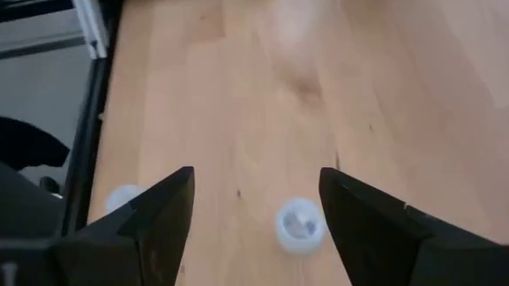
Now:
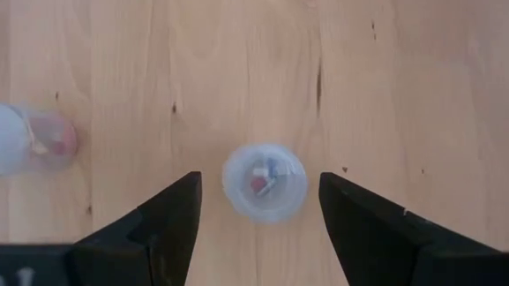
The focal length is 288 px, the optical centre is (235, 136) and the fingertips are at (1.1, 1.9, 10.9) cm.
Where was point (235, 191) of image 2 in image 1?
[281, 232]
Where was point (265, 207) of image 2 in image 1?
[301, 237]
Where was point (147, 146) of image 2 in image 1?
[222, 220]
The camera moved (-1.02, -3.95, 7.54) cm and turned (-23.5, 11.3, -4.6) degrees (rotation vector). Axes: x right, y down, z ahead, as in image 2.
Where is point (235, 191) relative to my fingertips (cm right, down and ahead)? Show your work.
Match in image 1: (281, 232)
Lens distortion: small
Corrected for the turn = (281, 232) rotated by (23.5, -11.3, 4.6) degrees = (220, 111)
Parallax in y = 111 - 191 = -80 px
Pixels from centre = 111 - 136 = -25 px
Depth = (focal length * move down - pixels from centre * move ahead) / parallax = (288 * (-3.95) - (-25) * 7.54) / (-80) = (-1137.6 - (-188.5)) / (-80) = -949.1 / (-80) = 11.9 cm
Right of the camera = (x - centre x) * depth / focal length = (235 - 235) * 11.9 / 288 = 0.0 cm
Down from the camera = (y - centre y) * depth / focal length = (191 - 136) * 11.9 / 288 = 2.3 cm
From the fingertips = (right, down, depth) - fingertips = (0.0, 2.3, 11.9) - (1.1, 1.9, 10.9) = (-1.1, 0.4, 1.0) cm
Between the fingers? maybe
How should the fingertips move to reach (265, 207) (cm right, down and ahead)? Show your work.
Match in image 1: (301, 237)
Lens distortion: small
Corrected for the turn = (301, 237) rotated by (23.5, -11.3, 4.6) degrees = (237, 116)
Parallax in y = 116 - 207 = -91 px
Pixels from centre = 116 - 136 = -20 px
Depth = (focal length * move down - pixels from centre * move ahead) / parallax = (288 * (-3.95) - (-20) * 7.54) / (-91) = (-1137.6 - (-150.8)) / (-91) = -986.8 / (-91) = 10.8 cm
Right of the camera = (x - centre x) * depth / focal length = (265 - 235) * 10.8 / 288 = 1.1 cm
Down from the camera = (y - centre y) * depth / focal length = (207 - 136) * 10.8 / 288 = 2.7 cm
From the fingertips = (right, down, depth) - fingertips = (1.1, 2.7, 10.8) - (1.1, 1.9, 10.9) = (0.0, 0.8, -0.1) cm
Between the fingers? yes
